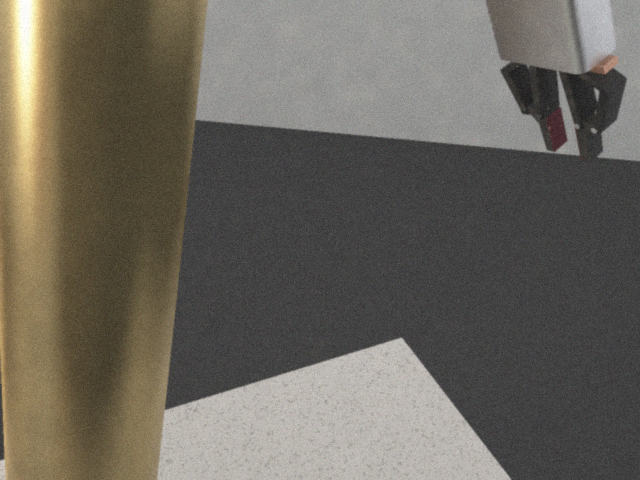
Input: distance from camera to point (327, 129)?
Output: 123.9 inches
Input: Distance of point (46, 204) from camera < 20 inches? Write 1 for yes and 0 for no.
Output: 1
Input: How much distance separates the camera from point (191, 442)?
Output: 29.4 inches
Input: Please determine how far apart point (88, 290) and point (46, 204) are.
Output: 1.6 inches
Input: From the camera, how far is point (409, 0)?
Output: 109.1 inches
